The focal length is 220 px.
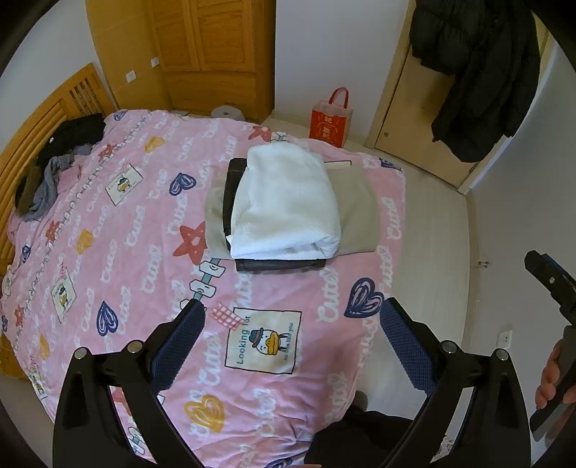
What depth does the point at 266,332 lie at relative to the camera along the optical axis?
541 mm

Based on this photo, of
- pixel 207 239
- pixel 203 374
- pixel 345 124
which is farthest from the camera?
pixel 345 124

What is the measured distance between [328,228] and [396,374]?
987 mm

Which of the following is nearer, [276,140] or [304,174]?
[304,174]

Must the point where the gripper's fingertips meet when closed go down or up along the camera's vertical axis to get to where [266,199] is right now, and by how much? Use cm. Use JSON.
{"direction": "up", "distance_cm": 12.9}

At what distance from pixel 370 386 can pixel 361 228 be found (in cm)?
86.1

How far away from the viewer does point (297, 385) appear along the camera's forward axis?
0.465 metres

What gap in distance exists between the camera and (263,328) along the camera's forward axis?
0.546 metres

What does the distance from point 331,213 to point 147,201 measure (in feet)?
2.309

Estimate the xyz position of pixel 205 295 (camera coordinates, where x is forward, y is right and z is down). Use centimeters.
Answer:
(58.4, -24.0, 16.5)

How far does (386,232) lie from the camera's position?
0.669 m

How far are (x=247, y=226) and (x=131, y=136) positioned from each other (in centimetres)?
112.5

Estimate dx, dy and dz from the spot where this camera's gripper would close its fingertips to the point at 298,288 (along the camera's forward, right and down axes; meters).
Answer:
(0.465, 0.025, 0.105)

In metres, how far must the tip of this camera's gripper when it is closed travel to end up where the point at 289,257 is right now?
0.415

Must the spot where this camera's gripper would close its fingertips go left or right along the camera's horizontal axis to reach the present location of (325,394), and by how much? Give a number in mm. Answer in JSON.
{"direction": "right", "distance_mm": 94}

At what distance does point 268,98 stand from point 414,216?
1444 mm

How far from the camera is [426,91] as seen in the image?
3.133ft

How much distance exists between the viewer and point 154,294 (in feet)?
1.912

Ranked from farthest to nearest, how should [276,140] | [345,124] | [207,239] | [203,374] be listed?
1. [345,124]
2. [276,140]
3. [207,239]
4. [203,374]

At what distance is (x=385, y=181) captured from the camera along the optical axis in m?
0.759

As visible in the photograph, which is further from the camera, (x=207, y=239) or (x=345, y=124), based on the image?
(x=345, y=124)

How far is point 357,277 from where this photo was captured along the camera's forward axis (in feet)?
1.981

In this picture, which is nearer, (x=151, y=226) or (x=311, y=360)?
(x=311, y=360)

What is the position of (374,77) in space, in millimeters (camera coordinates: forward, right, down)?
(1048, 543, -1015)

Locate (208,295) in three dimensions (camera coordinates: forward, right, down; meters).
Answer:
(0.585, -0.230, 0.164)

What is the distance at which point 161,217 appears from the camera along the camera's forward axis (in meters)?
0.708

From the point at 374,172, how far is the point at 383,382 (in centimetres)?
103.4
